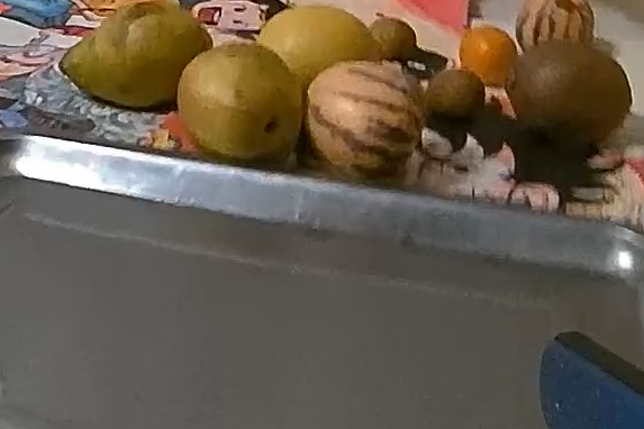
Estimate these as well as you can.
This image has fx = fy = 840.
Please state how far the brown kiwi located at 568,92 has to travel left/right, up/down and forward/back, in directions relative to the camera, to get to the yellow-green round fruit located at 241,98. Round it.
Answer: Left by 15 centimetres, down by 1 centimetre and back by 5 centimetres
The green pear is the target. Which way does the yellow-green round fruit located at 241,98 have to move in the image to reach it, right or left?
Answer: Left
To put the brown kiwi where the striped fruit located at 365,116 is, should it go right or left in the photo?
Answer: Left
The small orange fruit located at 484,51 needs to end up where the striped fruit located at 365,116 is; how far left/right, up/down and forward/back should it go by the camera's axes? Round it.
Answer: Left by 8 centimetres, down by 4 centimetres and back by 13 centimetres
If the fingers spread to 2.1 centimetres, is the yellow-green round fruit located at 241,98 too wide for them?
Answer: Yes
